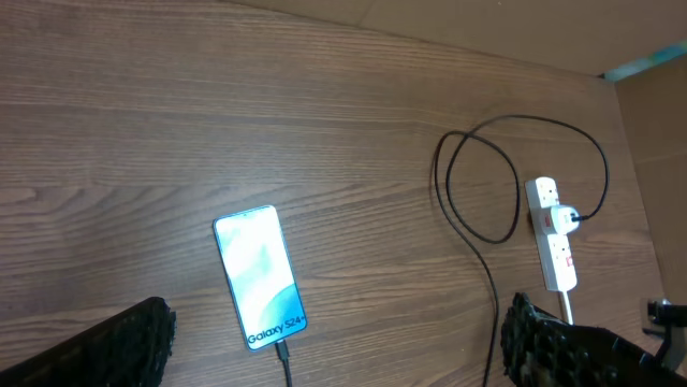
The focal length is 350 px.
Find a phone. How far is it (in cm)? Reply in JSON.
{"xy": [251, 242], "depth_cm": 41.8}
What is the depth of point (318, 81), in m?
0.509
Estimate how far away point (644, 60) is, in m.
0.820
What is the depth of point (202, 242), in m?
0.402
